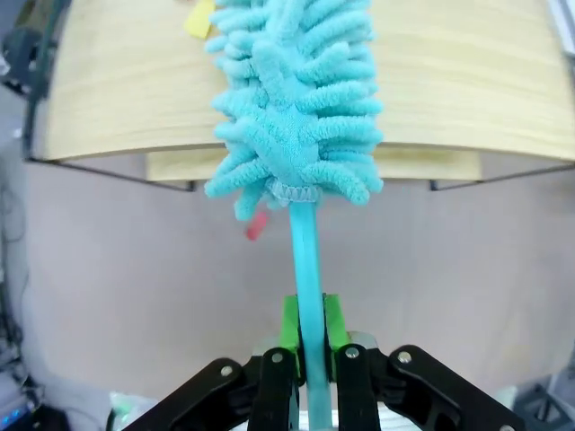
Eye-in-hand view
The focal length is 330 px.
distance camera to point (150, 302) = 52.8 cm
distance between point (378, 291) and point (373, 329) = 6.8 cm
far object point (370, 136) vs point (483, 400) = point (370, 136)
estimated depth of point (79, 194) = 52.6 cm
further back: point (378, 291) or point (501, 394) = point (501, 394)
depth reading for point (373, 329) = 51.8 cm
